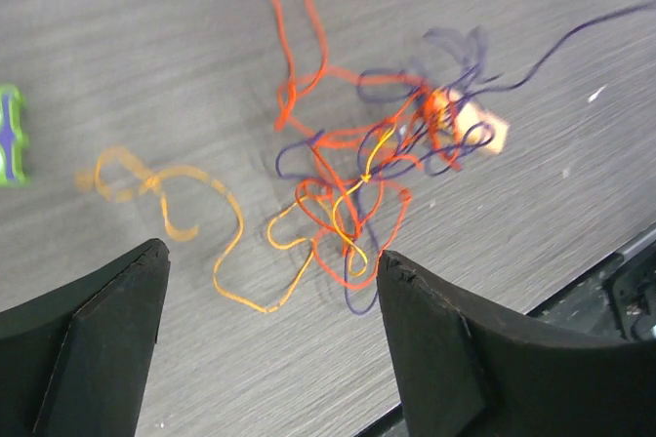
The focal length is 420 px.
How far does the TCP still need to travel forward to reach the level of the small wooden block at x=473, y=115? about 181 mm
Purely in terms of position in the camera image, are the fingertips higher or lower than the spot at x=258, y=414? higher
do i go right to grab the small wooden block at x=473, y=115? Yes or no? yes
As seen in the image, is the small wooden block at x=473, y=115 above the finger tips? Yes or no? yes
